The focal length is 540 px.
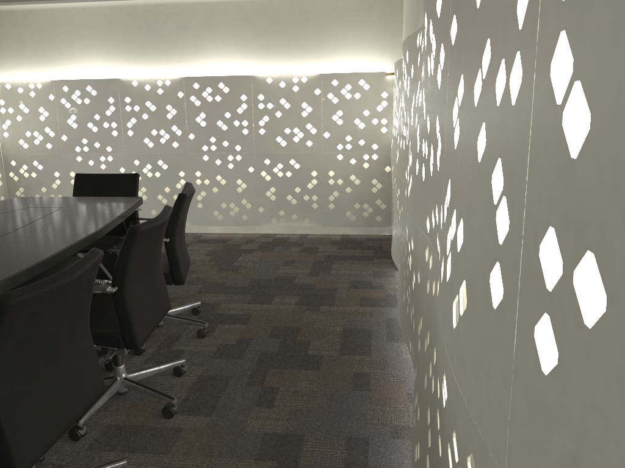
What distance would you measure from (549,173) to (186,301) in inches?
120

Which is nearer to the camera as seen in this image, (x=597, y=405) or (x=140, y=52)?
(x=597, y=405)

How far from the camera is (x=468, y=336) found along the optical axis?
696 millimetres

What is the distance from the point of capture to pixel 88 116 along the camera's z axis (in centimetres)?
482

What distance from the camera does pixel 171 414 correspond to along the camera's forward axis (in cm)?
203

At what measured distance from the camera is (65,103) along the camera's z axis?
4812 mm

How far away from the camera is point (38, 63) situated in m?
4.91

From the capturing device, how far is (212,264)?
406 cm

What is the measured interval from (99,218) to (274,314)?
1.09 meters

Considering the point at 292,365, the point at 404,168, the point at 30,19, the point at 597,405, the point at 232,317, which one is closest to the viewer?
the point at 597,405

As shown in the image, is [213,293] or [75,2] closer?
[213,293]

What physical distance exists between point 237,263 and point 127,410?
203 centimetres

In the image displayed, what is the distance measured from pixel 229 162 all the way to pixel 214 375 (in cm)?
275

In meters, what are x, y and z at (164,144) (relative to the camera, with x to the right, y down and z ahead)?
(-1.31, -0.80, 4.78)

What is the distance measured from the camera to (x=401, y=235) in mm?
2837

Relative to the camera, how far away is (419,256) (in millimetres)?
1690

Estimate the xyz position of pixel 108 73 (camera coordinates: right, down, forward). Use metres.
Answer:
(-1.83, -1.44, 4.85)

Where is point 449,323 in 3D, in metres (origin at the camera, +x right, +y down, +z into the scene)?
(0.21, 0.14, 0.83)

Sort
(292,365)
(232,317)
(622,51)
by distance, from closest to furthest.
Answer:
(622,51) → (292,365) → (232,317)

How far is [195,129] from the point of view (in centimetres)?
474

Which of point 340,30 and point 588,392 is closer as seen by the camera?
point 588,392

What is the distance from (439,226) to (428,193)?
0.30 m

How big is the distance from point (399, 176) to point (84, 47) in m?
3.42
